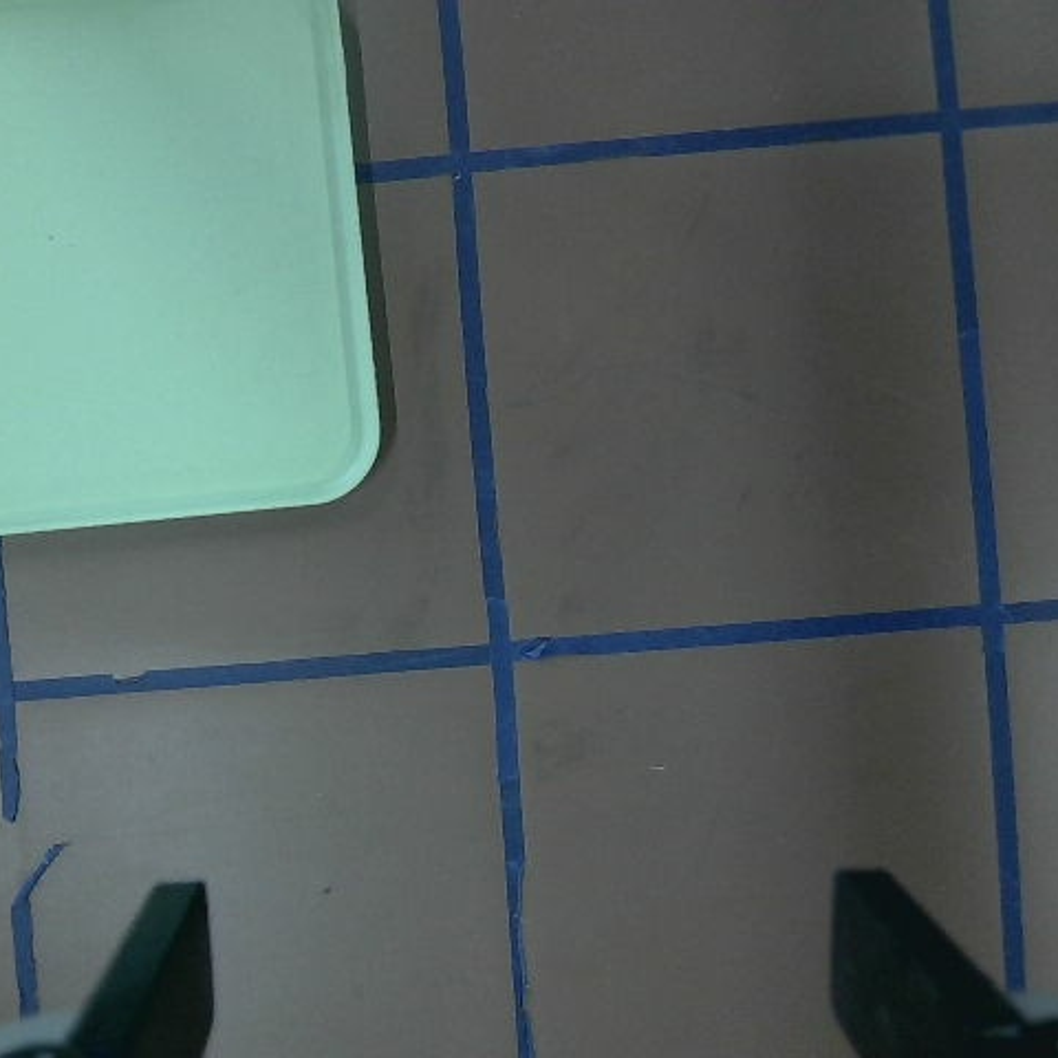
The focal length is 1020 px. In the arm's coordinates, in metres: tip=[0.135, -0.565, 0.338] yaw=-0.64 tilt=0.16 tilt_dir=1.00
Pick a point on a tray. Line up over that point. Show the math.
Tray: at (49, 276)
Where the gripper would land: (480, 691)
Gap right in the picture ≈ -0.202 m
Gap up in the picture ≈ 0.205 m
Picture right, in the arm's axes = (cos(yaw), sin(yaw)) = (cos(-0.64), sin(-0.64)) = (0.802, -0.597)
Picture up, in the arm's axes = (-sin(yaw), cos(yaw)) = (0.597, 0.802)
Move = gap right × picture right + gap up × picture up = -0.202 × (0.802, -0.597) + 0.205 × (0.597, 0.802) = (-0.040, 0.285) m
Target = tip + move = (0.135, -0.565) + (-0.040, 0.285) = (0.095, -0.280) m
Length of the move = √((-0.040)² + 0.285²) = 0.288 m
Lined up before the move (within 0.02 m)? 0.288 ≥ 0.02, so no
